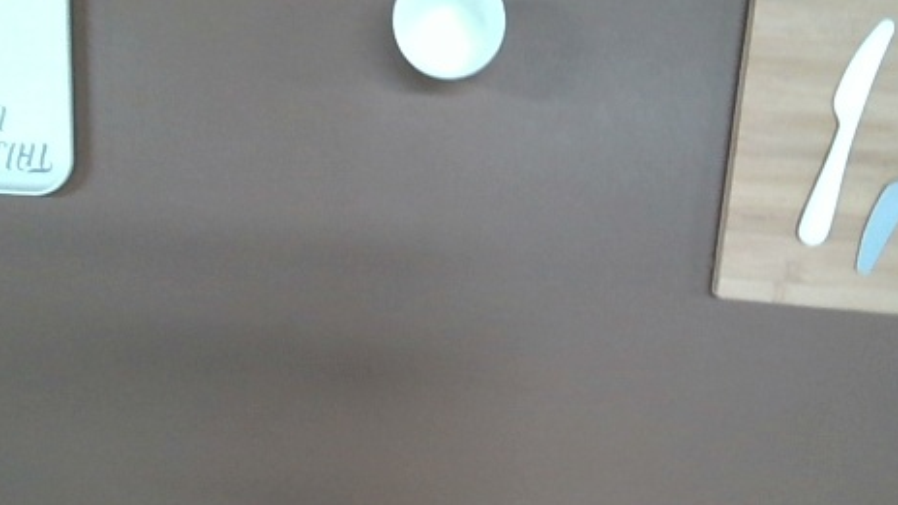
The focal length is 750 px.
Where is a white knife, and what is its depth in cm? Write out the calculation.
Pixel: (856, 84)
Edges: (806, 242), (875, 28)
Span in pixels = sqrt((875 - 806)**2 + (242 - 28)**2) = 225 px
Physical span ~ 16.6 cm
Distance = focal length * physical span / span in pixels = 750 * 16.6 / 225 = 55.3 cm
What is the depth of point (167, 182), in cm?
61.7
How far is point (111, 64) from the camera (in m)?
0.60
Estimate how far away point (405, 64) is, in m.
0.59
